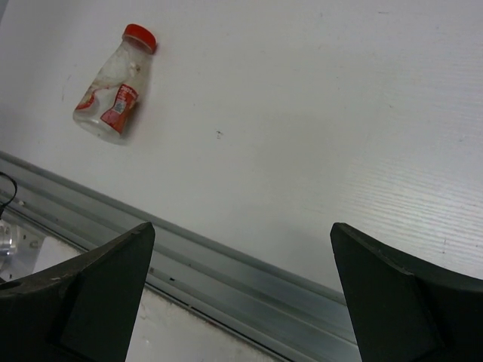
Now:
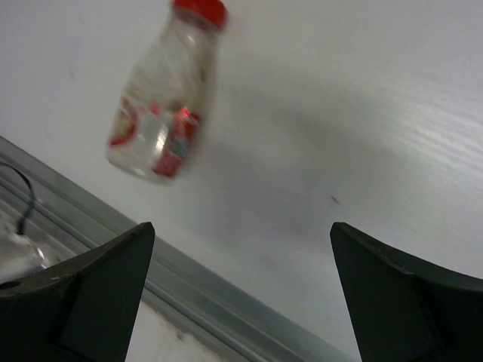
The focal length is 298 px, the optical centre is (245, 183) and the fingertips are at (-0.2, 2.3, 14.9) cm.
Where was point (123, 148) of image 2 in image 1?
[84, 109]
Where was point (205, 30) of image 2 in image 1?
[143, 49]
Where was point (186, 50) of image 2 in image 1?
[129, 57]
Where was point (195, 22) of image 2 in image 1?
[136, 43]
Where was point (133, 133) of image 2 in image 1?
[92, 101]
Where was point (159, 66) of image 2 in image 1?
[113, 67]
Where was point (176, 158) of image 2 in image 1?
[117, 113]
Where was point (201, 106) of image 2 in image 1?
[139, 89]
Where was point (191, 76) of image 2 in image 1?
[132, 70]
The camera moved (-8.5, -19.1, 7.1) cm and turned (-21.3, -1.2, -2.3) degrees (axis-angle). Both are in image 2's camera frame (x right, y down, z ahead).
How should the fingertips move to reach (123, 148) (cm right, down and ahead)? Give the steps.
Same point in image 1: (84, 109)
Lens distortion: small
Without the rotation = (84, 109) rotated by (21.3, 1.2, 2.3) degrees = (68, -34)
Shift in y = -34 - 148 = -182 px
Pixels from centre = -34 - 183 = -217 px
Depth = (focal length × move down - pixels from centre × move ahead) / shift = (298 × (-19.1) - (-217) × 7.1) / (-182) = (-5691.8 - (-1540.7)) / (-182) = -4151.1 / (-182) = 22.8 cm
Right of the camera = (x - centre x) × depth / focal length = (123 - 245) × 22.8 / 298 = -9.3 cm
Down from the camera = (y - centre y) × depth / focal length = (148 - 183) × 22.8 / 298 = -2.7 cm
Offset = (right, down, depth) - fingertips = (-9.3, -2.7, 22.8) - (-0.2, 2.3, 14.9) = (-9.1, -5.0, 7.9) cm
Between the fingers? no
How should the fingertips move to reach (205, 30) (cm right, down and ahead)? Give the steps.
Same point in image 1: (143, 49)
Lens distortion: small
Without the rotation = (143, 49) rotated by (21.3, 1.2, 2.3) degrees = (130, -124)
Shift in y = -124 - 30 = -154 px
Pixels from centre = -124 - 183 = -307 px
Depth = (focal length × move down - pixels from centre × move ahead) / shift = (298 × (-19.1) - (-307) × 7.1) / (-154) = (-5691.8 - (-2179.7)) / (-154) = -3512.1 / (-154) = 22.8 cm
Right of the camera = (x - centre x) × depth / focal length = (205 - 245) × 22.8 / 298 = -3.1 cm
Down from the camera = (y - centre y) × depth / focal length = (30 - 183) × 22.8 / 298 = -11.7 cm
Offset = (right, down, depth) - fingertips = (-3.1, -11.7, 22.8) - (-0.2, 2.3, 14.9) = (-2.9, -14.0, 7.9) cm
Between the fingers? no
